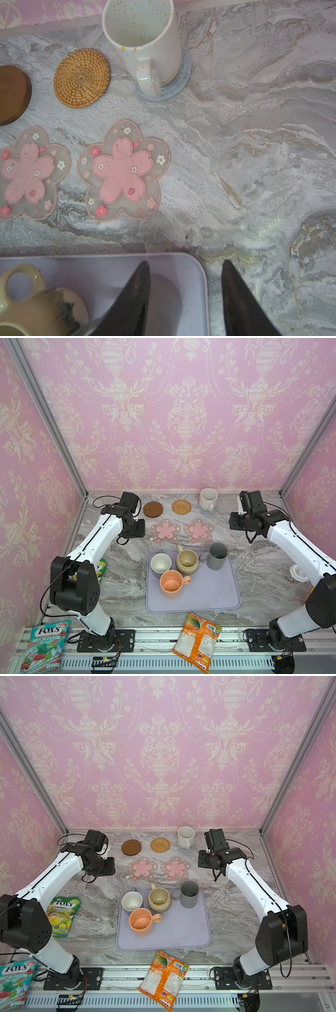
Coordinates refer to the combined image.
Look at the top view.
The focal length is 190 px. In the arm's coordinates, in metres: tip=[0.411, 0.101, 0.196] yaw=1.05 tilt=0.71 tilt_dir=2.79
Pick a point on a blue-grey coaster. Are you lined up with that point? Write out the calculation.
Blue-grey coaster: at (183, 81)
Going straight down, the gripper lands at: (199, 231)
Gap right in the image ~ -0.022 m
Gap up in the image ~ 0.219 m
Image right, in the arm's axes = (cos(yaw), sin(yaw)) = (cos(1.05), sin(1.05)) = (0.498, 0.867)
Image up, in the arm's axes = (-sin(yaw), cos(yaw)) = (-0.867, 0.498)
Move = gap right * image right + gap up * image up = -0.022 * (0.498, 0.867) + 0.219 * (-0.867, 0.498) = (-0.201, 0.090) m
Goal = tip + move = (0.411, 0.101) + (-0.201, 0.090) = (0.210, 0.191) m
Length of the move = sqrt((-0.201)**2 + 0.090**2) = 0.220 m
Lined up (within 0.02 m)? 0.220 >= 0.02, so no
